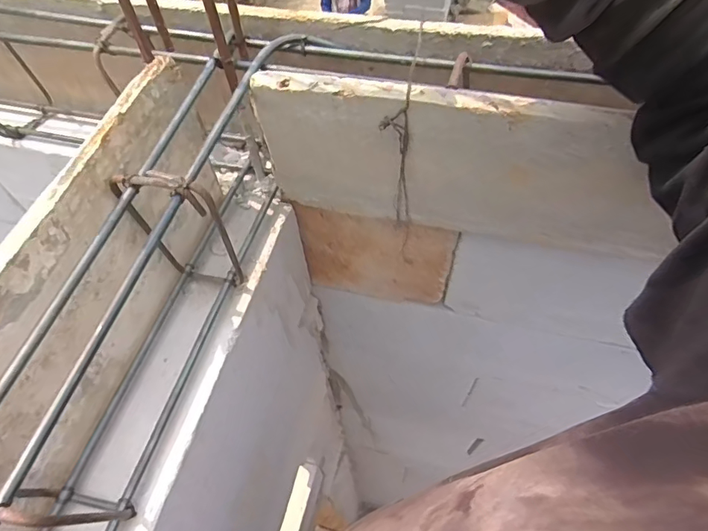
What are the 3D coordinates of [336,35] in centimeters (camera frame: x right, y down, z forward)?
(-1.6, -21.5, 43.7)

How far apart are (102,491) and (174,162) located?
0.274 m

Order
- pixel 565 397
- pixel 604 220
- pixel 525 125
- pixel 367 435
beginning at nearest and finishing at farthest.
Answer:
pixel 525 125 < pixel 604 220 < pixel 565 397 < pixel 367 435

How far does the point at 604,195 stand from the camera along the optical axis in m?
0.391

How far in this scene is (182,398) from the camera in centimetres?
40.3

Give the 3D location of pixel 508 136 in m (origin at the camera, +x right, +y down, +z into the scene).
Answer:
(0.119, -0.100, 0.360)

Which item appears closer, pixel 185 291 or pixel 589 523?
pixel 589 523

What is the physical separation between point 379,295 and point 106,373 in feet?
1.198

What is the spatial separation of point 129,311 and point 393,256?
0.299 meters

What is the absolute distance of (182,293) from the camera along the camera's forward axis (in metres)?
0.454

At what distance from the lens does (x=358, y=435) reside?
146.0 centimetres

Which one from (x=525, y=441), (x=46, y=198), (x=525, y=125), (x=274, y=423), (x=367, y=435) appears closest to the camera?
(x=46, y=198)

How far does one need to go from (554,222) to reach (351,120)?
21.1 centimetres

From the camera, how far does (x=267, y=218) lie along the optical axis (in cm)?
50.5

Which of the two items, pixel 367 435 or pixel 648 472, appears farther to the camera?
pixel 367 435

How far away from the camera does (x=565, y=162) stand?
37.2 centimetres

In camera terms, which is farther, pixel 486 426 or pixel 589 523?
pixel 486 426

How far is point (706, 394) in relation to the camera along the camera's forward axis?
242 millimetres

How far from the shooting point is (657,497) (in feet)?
0.702

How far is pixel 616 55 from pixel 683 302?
0.487 ft

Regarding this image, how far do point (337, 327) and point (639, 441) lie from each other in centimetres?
59.4

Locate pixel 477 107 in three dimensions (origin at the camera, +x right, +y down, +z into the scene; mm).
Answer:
(92, -117, 348)

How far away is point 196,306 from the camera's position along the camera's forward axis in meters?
0.451
